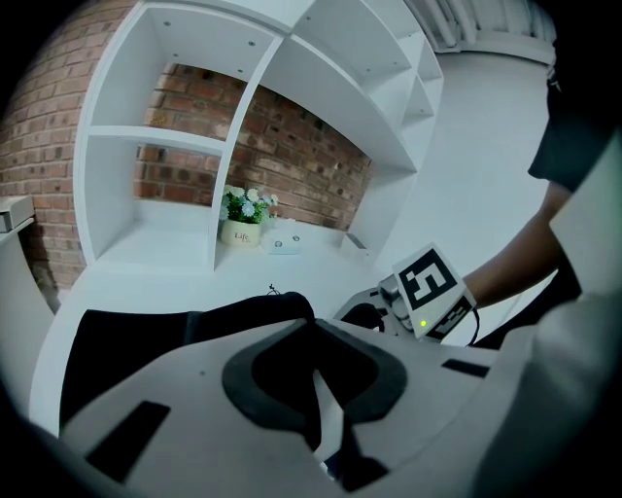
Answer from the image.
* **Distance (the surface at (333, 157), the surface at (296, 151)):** 202 mm
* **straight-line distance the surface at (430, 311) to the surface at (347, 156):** 790 mm
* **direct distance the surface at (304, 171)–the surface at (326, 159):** 129 mm
